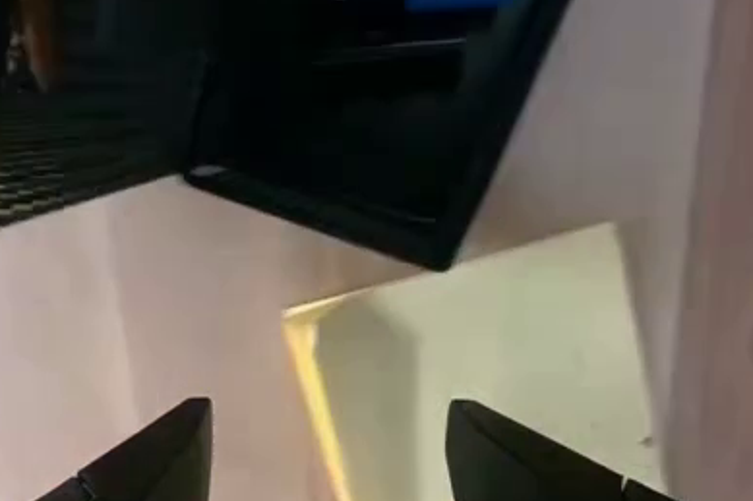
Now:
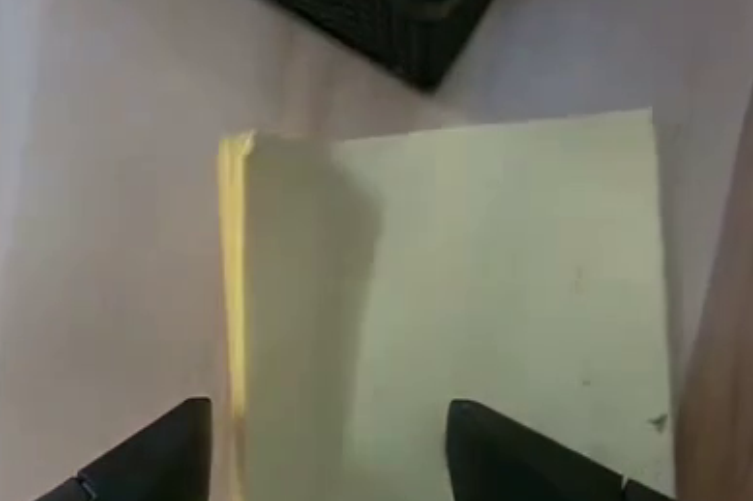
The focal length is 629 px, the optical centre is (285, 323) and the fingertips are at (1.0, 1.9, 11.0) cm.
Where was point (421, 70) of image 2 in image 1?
[433, 259]
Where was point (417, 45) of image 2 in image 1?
[425, 242]
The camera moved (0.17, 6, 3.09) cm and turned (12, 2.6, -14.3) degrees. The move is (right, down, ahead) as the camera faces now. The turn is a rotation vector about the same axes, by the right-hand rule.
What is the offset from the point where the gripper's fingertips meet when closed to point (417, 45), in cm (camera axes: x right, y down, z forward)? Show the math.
Same point in image 1: (425, 242)
Lens distortion: small
Corrected for the turn = (425, 242) rotated by (-12, -2.6, 14.3) degrees = (395, 406)
Disparity in y = 406 - 45 = 361 px
Pixels from centre = 406 - 323 = 83 px
Depth = (focal length * move down - pixels from centre * move ahead) / disparity = (629 * 6 - 83 * 3.09) / 361 = (3774 - 256.47) / 361 = 3517.53 / 361 = 9.7 cm
Right of the camera = (x - centre x) * depth / focal length = (417 - 285) * 9.7 / 629 = 2.0 cm
Down from the camera = (y - centre y) * depth / focal length = (45 - 323) * 9.7 / 629 = -4.3 cm
From the fingertips = (right, down, depth) - fingertips = (2.0, -4.3, 9.7) - (1.0, 1.9, 11.0) = (1.0, -6.2, -1.3) cm
Would closing now pinch that exact spot? no
